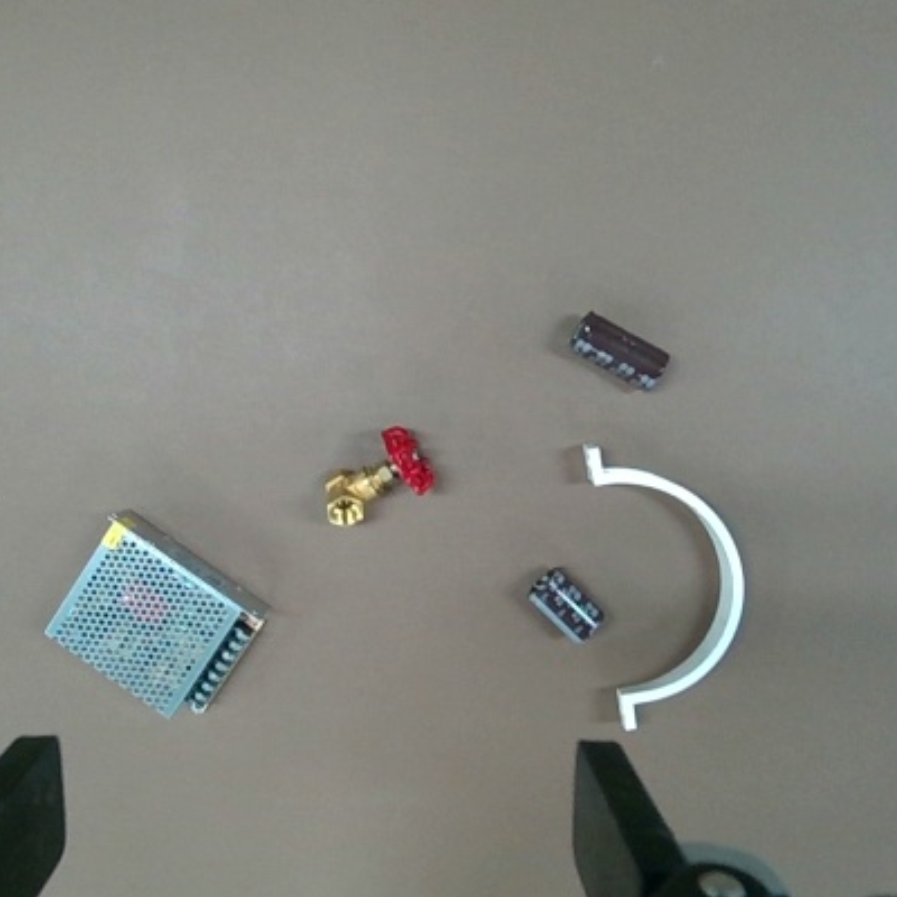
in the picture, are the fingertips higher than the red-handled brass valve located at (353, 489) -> No
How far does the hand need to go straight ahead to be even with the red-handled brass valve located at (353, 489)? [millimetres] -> Approx. 433 millimetres
